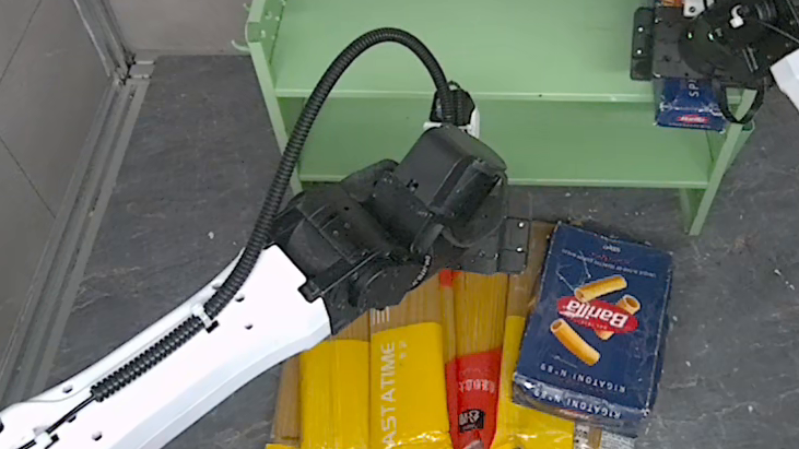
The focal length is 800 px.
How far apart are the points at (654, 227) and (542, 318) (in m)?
0.256
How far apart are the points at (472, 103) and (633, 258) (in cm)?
35.2
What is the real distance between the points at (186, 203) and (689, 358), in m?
0.664
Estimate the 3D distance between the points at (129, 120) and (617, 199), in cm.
71.0
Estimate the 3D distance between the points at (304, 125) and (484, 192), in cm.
13.3
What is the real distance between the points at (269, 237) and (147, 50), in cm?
86.6
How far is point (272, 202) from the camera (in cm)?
49.4
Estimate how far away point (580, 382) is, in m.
0.813
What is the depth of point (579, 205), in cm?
106.2
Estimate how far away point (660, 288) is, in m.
0.879
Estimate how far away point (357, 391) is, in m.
0.854
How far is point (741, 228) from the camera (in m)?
1.034
